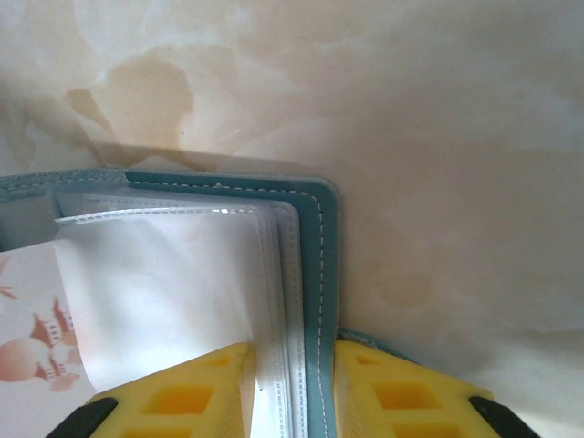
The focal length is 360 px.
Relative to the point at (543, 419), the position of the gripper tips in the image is higher.
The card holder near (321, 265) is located 0.03 m from the end effector's fingertips.
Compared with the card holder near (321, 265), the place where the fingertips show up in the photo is lower.
